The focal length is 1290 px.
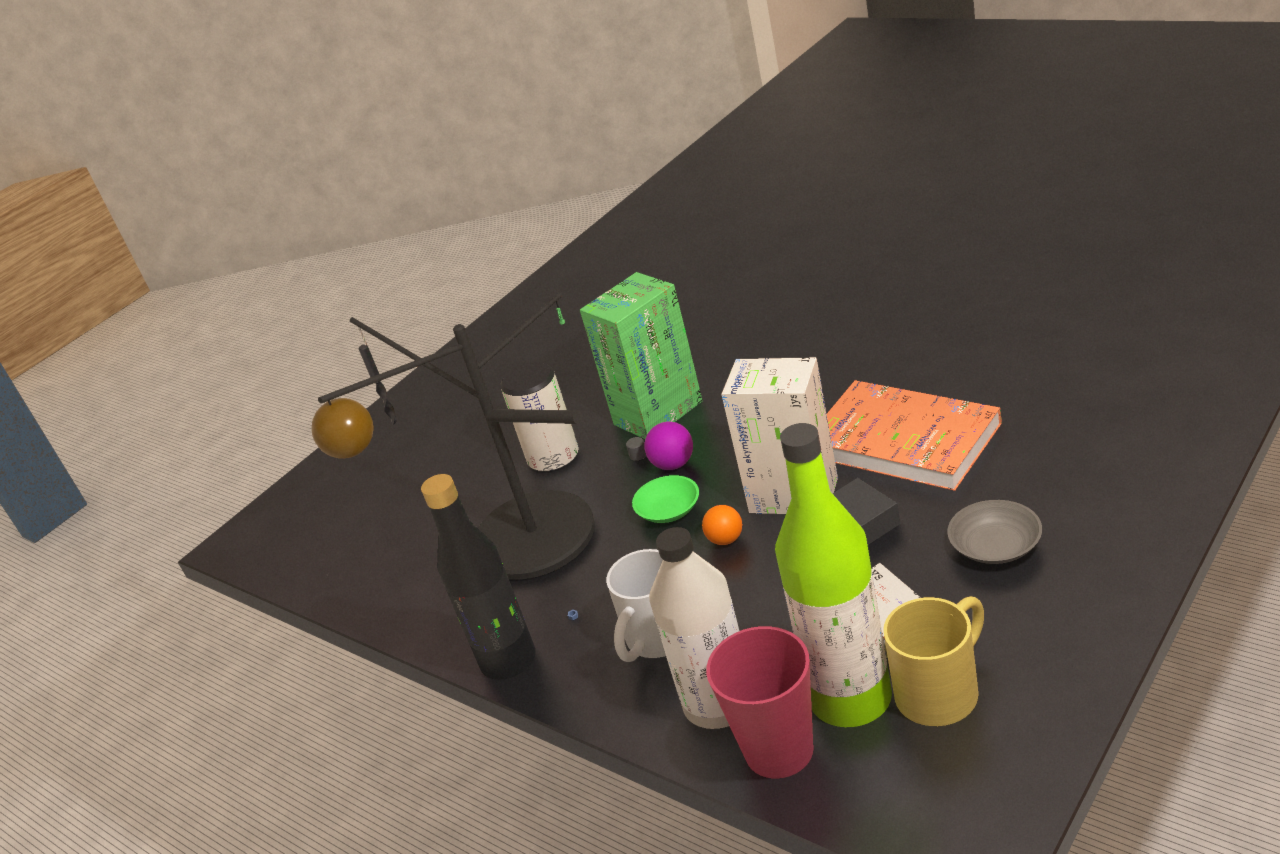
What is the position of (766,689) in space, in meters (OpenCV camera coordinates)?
(0.113, 0.234, 1.145)

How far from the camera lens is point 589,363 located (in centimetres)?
174.3

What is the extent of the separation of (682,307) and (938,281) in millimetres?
352

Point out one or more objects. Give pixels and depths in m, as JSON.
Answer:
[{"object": "can", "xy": [539, 438], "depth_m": 1.529}]

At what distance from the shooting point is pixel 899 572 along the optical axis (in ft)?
4.225

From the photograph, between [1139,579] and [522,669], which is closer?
[1139,579]

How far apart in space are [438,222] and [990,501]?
291.3 cm

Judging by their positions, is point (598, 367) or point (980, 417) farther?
point (598, 367)

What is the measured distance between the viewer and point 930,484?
138.3cm

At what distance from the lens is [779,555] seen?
106.4cm

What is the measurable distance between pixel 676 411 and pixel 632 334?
0.137m

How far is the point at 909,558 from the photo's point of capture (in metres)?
1.301

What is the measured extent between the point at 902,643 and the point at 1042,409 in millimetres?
420

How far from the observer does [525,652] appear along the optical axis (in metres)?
1.291

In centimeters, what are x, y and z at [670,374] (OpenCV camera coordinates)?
(3.7, -6.3, 155.4)

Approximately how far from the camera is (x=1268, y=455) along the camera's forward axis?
233.6 centimetres

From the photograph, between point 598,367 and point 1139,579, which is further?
point 598,367

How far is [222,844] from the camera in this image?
215.7 cm
